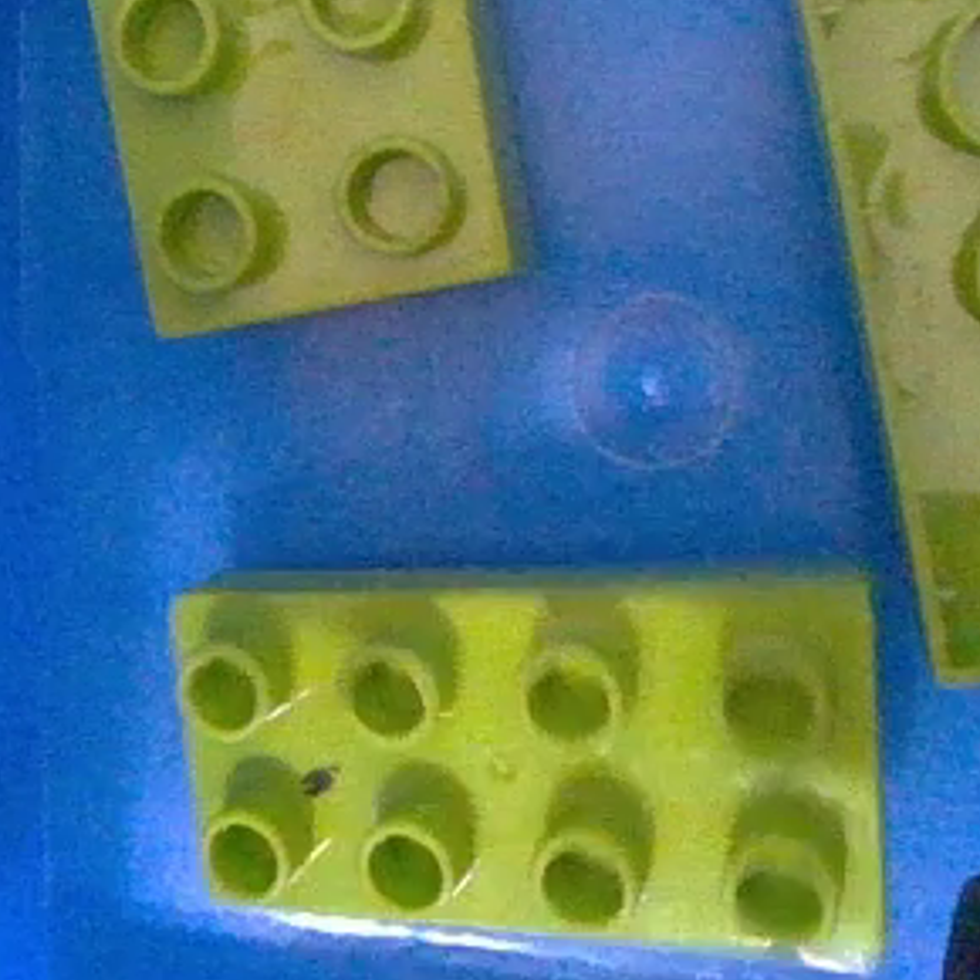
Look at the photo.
In the real world, how wide is the lime green brick at 599,758? Roughly is fine.
around 3 centimeters
how long the lime green brick at 599,758 is? Roughly is fine.
around 6 centimeters
How far into the scene is the lime green brick at 599,758, counting from the camera? Roughly is fine.
around 12 centimeters
